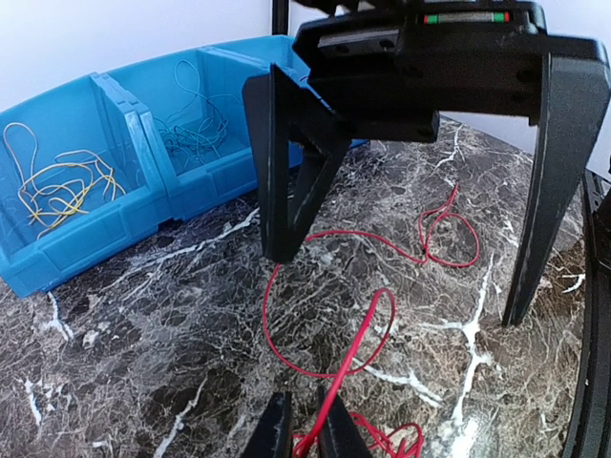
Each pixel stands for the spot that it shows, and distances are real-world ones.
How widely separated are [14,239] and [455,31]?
12.66 inches

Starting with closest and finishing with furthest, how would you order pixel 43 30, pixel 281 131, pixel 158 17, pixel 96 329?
pixel 281 131, pixel 96 329, pixel 43 30, pixel 158 17

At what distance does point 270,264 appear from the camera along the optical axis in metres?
0.267

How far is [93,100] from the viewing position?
1.104 ft

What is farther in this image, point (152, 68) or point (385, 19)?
point (152, 68)

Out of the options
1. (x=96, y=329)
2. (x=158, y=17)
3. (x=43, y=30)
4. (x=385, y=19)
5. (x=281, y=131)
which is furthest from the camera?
(x=158, y=17)

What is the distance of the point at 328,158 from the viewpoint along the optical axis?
16.1cm

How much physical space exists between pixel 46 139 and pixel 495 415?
0.531m

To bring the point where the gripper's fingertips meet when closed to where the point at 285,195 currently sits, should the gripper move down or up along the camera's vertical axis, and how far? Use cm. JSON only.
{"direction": "up", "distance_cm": 6.9}

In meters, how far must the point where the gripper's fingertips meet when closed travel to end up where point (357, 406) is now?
0.112

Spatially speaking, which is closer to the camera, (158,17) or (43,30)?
(43,30)

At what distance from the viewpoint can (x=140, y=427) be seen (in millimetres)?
163

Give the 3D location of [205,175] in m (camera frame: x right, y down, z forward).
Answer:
(-0.077, -0.046, 0.264)

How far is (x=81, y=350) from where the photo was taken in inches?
7.69

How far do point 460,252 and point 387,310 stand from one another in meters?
0.105

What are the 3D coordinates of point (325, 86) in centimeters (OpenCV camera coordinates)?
(1.3, -6.9, 14.6)

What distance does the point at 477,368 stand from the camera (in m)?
0.198

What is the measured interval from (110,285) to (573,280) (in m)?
0.446

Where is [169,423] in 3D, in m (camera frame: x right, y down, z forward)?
(-0.079, 0.119, 0.168)

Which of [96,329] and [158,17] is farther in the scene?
[158,17]

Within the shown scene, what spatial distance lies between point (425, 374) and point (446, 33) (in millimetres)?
201

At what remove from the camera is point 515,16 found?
72mm

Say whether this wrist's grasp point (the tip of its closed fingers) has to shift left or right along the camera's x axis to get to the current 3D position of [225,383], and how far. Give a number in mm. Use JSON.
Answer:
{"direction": "left", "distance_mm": 49}

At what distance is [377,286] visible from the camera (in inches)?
9.98

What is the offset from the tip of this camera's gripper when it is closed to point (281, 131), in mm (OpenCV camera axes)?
(-9, -94, 36)

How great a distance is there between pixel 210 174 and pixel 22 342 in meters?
0.219

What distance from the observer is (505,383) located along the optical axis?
0.187 metres
